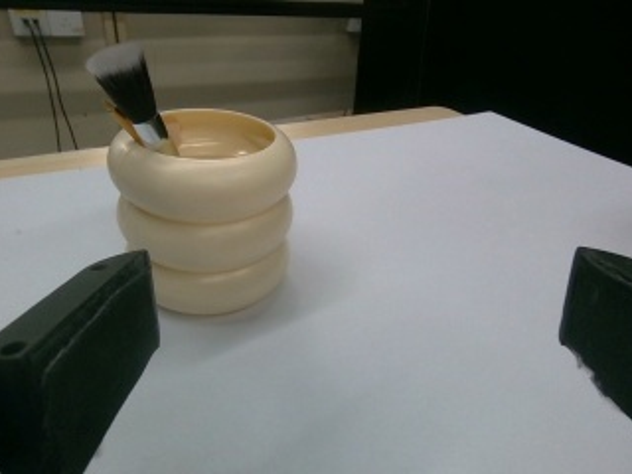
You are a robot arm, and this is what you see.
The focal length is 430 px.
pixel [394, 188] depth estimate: 424 mm
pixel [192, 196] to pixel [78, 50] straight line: 1311 mm
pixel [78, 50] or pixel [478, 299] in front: pixel [478, 299]
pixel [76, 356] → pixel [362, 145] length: 477 mm
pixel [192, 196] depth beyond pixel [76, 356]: 142 mm
